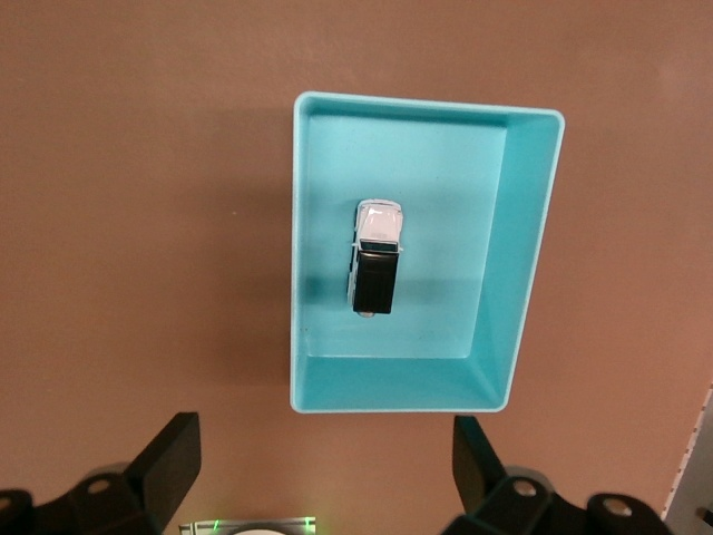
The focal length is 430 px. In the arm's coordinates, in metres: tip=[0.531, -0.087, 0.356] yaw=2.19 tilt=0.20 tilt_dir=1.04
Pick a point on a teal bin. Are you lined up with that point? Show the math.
Teal bin: pixel (466, 169)
Spot straight below the gripper: (321, 232)
Offset right in the image ~ 0.166 m
Offset up in the image ~ 0.069 m
Image right, in the arm's axes = (cos(yaw), sin(yaw)) = (cos(2.19), sin(2.19)) = (-0.580, 0.814)
Image up, in the arm's axes = (-sin(yaw), cos(yaw)) = (-0.814, -0.580)
Move = offset right * image right + offset up * image up = 0.166 * (-0.580, 0.814) + 0.069 * (-0.814, -0.580) = (-0.152, 0.095) m
Goal = tip + move = (0.531, -0.087) + (-0.152, 0.095) = (0.379, 0.008) m
Distance to move = sqrt((-0.152)**2 + 0.095**2) = 0.179 m
Lined up (within 0.02 m)? 0.179 >= 0.02, so no
